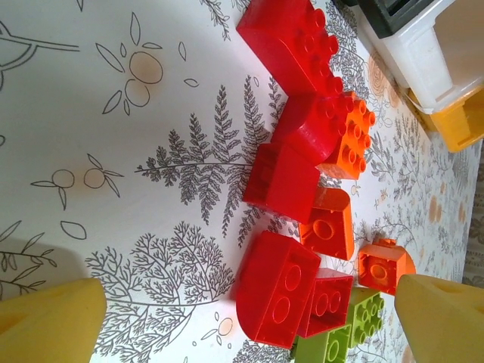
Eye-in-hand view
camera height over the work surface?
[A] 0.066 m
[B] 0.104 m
B

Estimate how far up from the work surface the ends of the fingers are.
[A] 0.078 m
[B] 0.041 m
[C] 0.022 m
B

